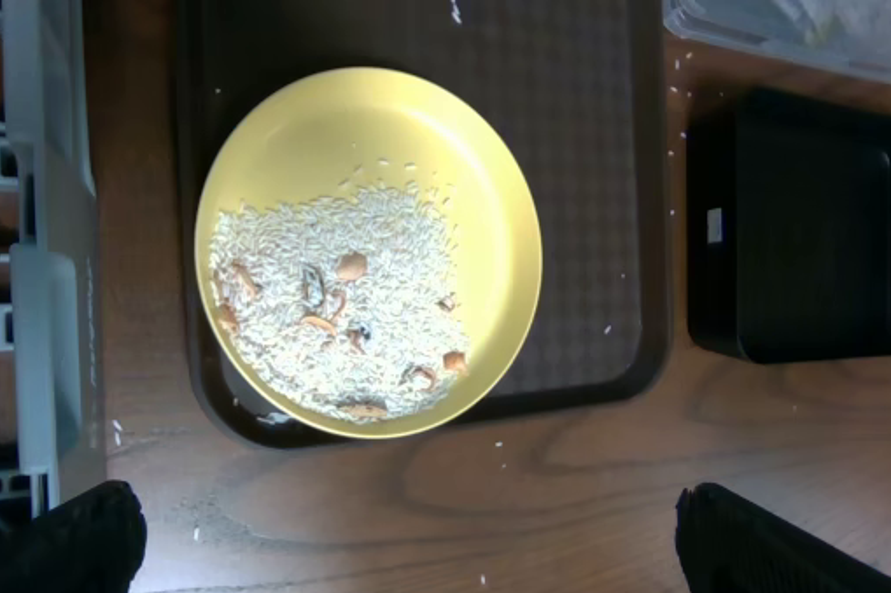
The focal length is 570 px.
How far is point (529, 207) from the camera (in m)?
0.319
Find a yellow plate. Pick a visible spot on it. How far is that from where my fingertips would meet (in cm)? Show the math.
Where the fingertips would meet: at (399, 517), depth ≈ 9.5 cm
Yellow plate: at (352, 116), depth ≈ 29.1 cm
Ahead = object depth - fingertip depth = 29.1 - 9.5 = 19.6 cm
Right of the fingertips ≈ -2.6 cm
Down from the fingertips ≈ -13.6 cm
Straight-line distance = √(ahead² + right² + down²) = √(19.6² + (-2.6)² + (-13.6)²) = 24.0 cm
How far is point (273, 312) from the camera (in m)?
0.274
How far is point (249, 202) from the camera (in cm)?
27.4
